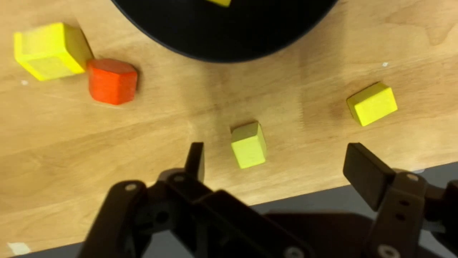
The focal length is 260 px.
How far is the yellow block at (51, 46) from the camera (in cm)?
20.1
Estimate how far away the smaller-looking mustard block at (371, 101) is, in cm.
26.0
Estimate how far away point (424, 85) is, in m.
0.272
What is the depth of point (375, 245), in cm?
7.1
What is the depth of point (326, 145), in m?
0.303
